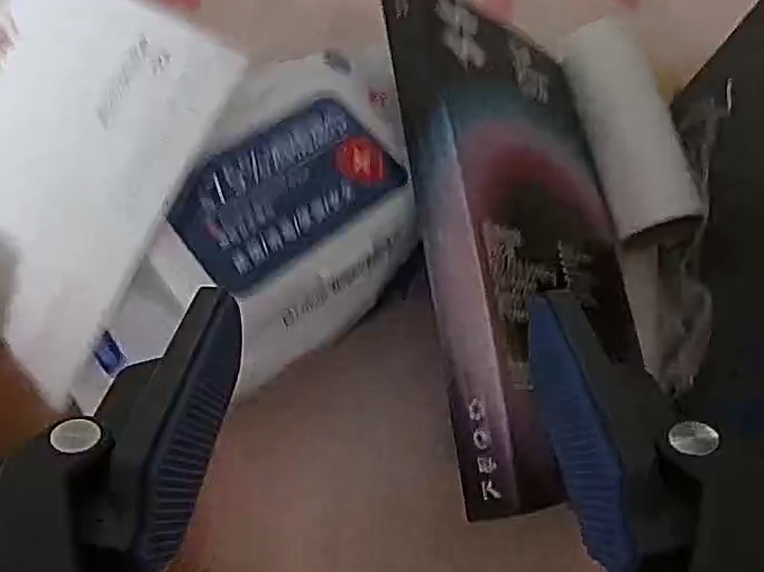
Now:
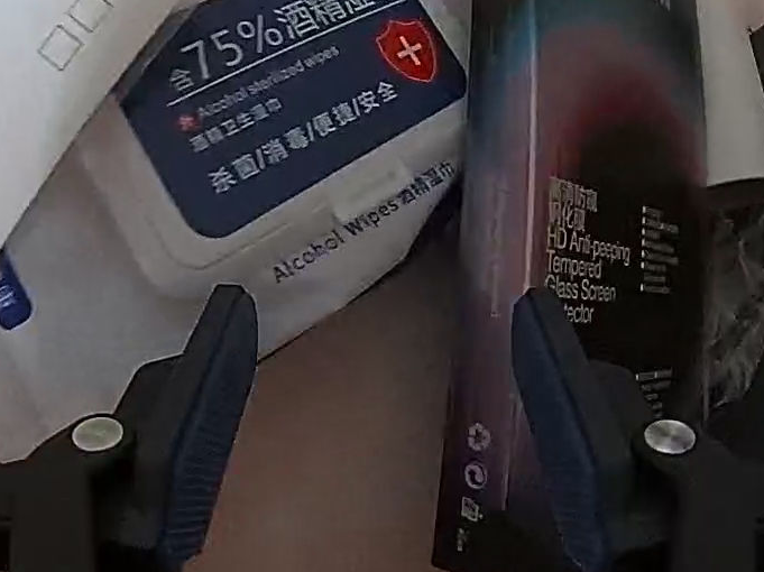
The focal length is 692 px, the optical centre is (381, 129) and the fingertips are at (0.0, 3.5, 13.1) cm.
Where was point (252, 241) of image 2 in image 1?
[268, 300]
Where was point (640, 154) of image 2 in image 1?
[548, 210]
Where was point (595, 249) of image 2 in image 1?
[527, 272]
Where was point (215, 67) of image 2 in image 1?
[229, 194]
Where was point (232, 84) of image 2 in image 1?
[242, 204]
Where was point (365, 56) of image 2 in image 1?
[329, 175]
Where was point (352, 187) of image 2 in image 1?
[332, 258]
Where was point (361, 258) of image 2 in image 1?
[343, 305]
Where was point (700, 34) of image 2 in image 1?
[585, 115]
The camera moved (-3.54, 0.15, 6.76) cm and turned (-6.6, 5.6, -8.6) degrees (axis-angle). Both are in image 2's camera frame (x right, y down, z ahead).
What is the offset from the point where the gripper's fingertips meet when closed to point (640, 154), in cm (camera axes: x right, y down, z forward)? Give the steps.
Match in image 1: (548, 210)
Lens distortion: small
Corrected for the turn = (548, 210) rotated by (6.6, -5.6, 8.6) degrees = (469, 148)
Disparity in x = 469 - 640 = -171 px
Pixels from centre = 469 - 381 = 88 px
Depth = (focal length * move right - pixels from centre * move ahead) / disparity = (692 * (-3.54) - 88 * 6.76) / (-171) = (-2449.68 - 594.88) / (-171) = -3044.56 / (-171) = 17.8 cm
Right of the camera: about 7.0 cm
Down from the camera: about 0.7 cm
Offset = (right, down, depth) - fingertips = (7.0, 0.7, 17.8) - (0.0, 3.5, 13.1) = (7.0, -2.8, 4.7) cm
Between the fingers? no
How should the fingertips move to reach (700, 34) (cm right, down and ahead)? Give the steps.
Match in image 1: (585, 115)
Lens distortion: too large to triangulate
Depth: about 22.4 cm
Right of the camera: about 11.3 cm
Down from the camera: about -3.4 cm
Offset = (right, down, depth) - fingertips = (11.3, -3.4, 22.4) - (0.0, 3.5, 13.1) = (11.3, -6.9, 9.3) cm
Between the fingers? no
